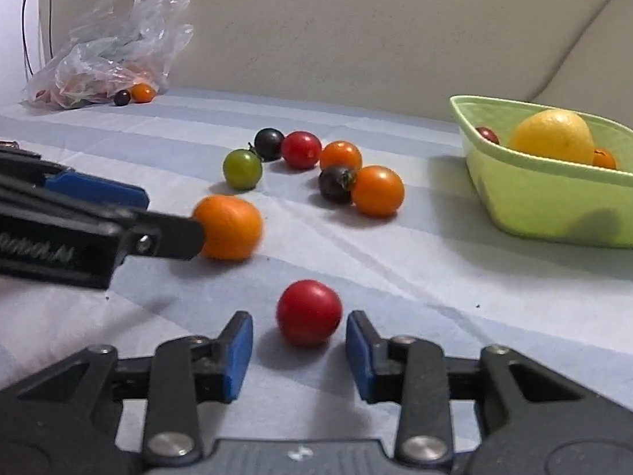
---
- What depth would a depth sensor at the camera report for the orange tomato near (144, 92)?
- Around 55.4 cm.
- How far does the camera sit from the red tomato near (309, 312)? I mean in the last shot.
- Around 14.5 cm.
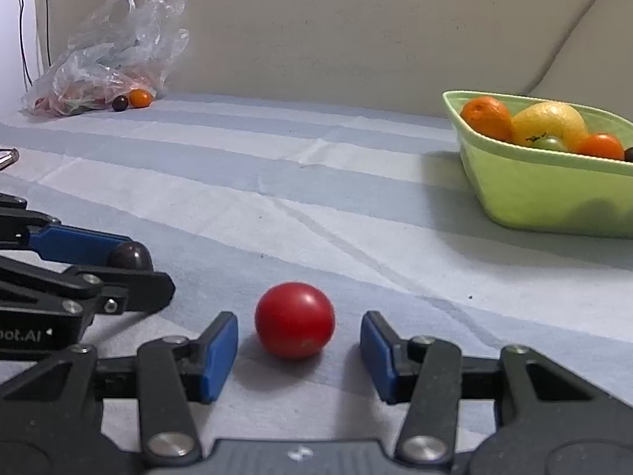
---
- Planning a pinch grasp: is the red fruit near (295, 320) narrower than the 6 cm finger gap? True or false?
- True.
